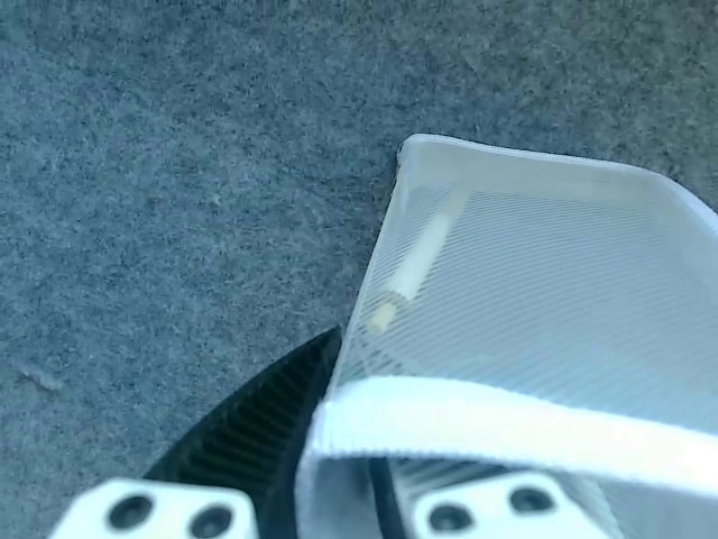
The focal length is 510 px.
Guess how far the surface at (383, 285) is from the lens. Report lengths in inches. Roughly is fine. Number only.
10

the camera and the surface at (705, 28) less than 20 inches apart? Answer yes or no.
yes

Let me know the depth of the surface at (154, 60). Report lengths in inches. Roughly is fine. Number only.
10

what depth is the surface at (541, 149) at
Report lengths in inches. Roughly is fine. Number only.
10

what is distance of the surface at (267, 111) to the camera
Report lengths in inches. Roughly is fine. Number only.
10

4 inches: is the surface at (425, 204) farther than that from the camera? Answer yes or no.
yes

